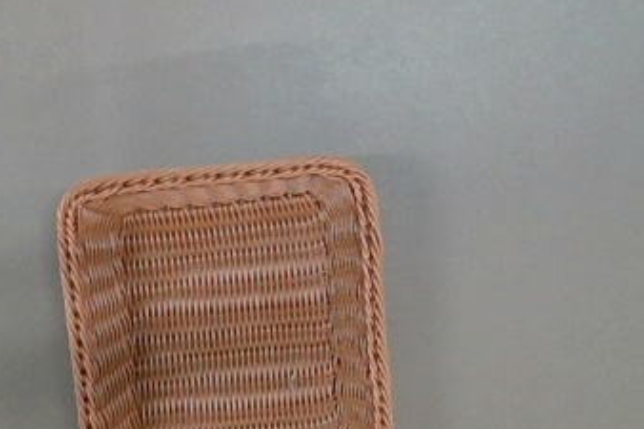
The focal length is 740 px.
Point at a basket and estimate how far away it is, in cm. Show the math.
Pixel: (225, 290)
Opposite edges: (78, 392), (387, 364)
Apparent size = sqrt((387 - 78)^2 + (392 - 364)^2) = 310 px
Real size: about 23.8 cm
Depth = focal length * real size / apparent size = 740 * 23.8 / 310 = 56.8 cm
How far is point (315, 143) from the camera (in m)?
0.610
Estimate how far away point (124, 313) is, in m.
0.613
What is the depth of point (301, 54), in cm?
60.4
